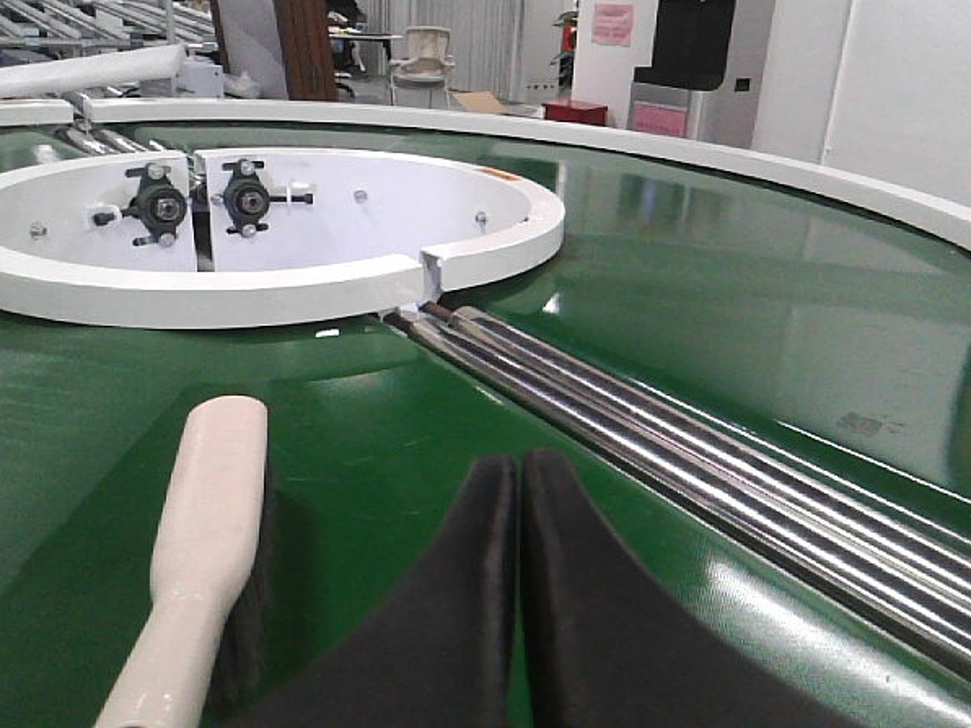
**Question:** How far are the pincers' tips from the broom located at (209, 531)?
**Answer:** approx 0.221m

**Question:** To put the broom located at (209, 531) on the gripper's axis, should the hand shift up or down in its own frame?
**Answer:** down

